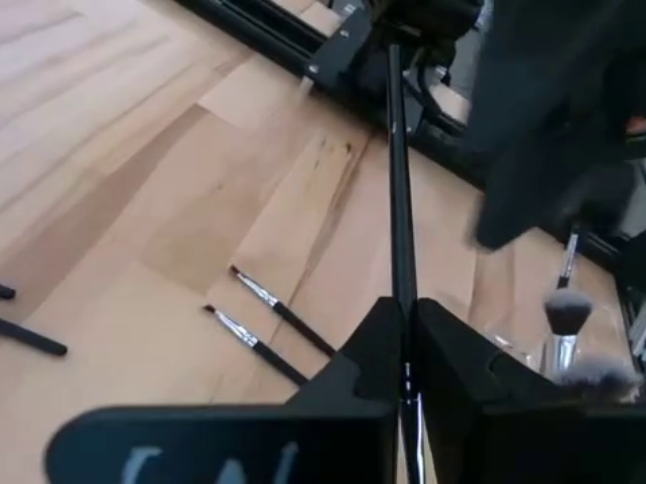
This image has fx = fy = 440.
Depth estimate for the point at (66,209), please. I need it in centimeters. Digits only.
26.6
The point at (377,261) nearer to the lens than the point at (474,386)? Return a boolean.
False
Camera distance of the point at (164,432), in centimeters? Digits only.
3.7
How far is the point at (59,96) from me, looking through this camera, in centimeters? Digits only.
31.3
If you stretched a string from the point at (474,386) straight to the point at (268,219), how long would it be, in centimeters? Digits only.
26.8
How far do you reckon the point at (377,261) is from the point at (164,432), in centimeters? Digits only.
30.8
